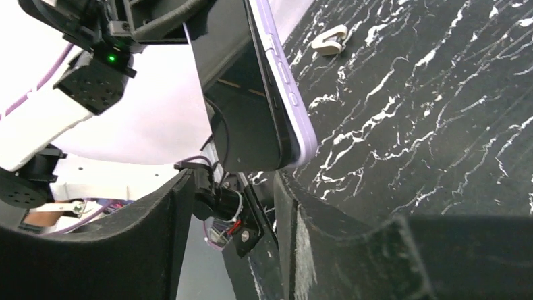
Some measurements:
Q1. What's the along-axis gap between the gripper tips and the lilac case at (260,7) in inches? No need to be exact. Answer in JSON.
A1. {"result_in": 2}

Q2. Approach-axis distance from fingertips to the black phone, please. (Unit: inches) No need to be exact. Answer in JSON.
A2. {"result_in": 2}

